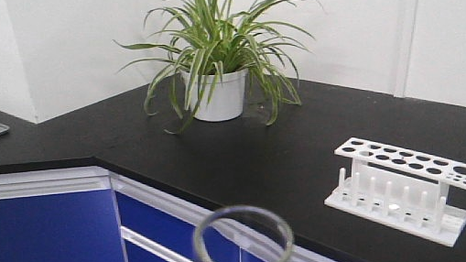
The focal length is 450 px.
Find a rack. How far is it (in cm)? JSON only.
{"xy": [396, 186], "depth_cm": 75.8}
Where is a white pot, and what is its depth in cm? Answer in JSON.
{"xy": [226, 105], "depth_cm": 115.3}
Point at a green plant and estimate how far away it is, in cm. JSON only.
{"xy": [215, 41], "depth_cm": 104.8}
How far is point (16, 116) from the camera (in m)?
1.262
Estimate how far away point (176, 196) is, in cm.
90.0
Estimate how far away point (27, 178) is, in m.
1.054
